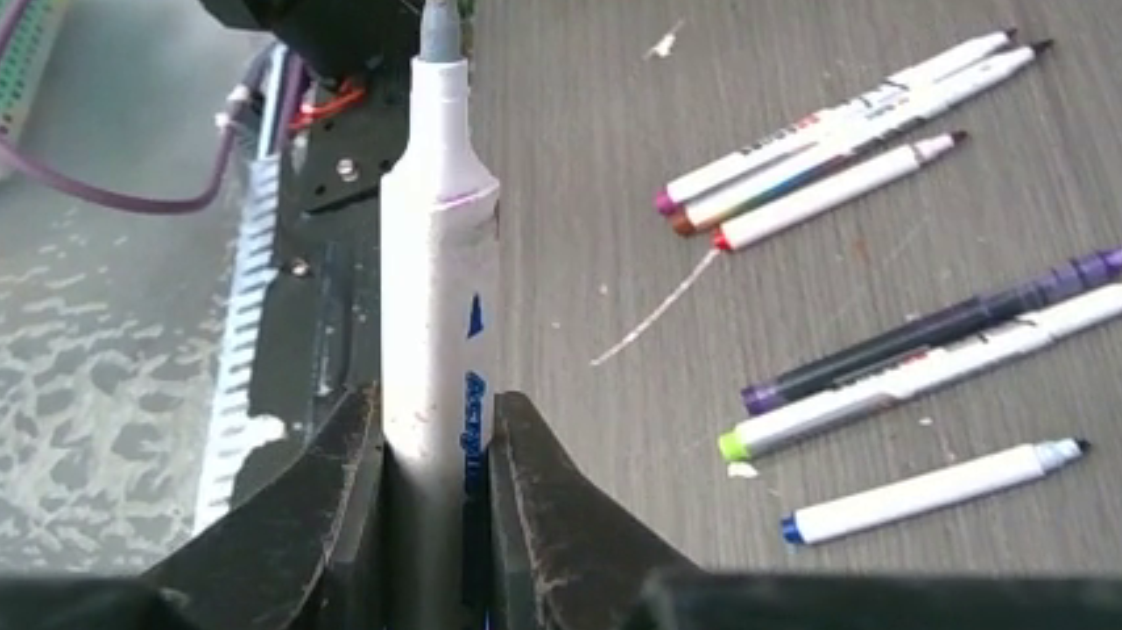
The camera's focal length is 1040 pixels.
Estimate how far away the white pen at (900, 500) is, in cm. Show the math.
True span ≈ 8.5 cm
Edge pixels: (783, 534), (1088, 446)
Span in the image = √((1088 − 783)² + (534 − 446)²) = 317 px
Distance from the camera = focal length × true span / span in the image = 1040 × 8.5 / 317 = 27.9 cm
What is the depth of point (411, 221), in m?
0.105
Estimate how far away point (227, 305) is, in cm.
52.3
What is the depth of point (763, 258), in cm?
36.0
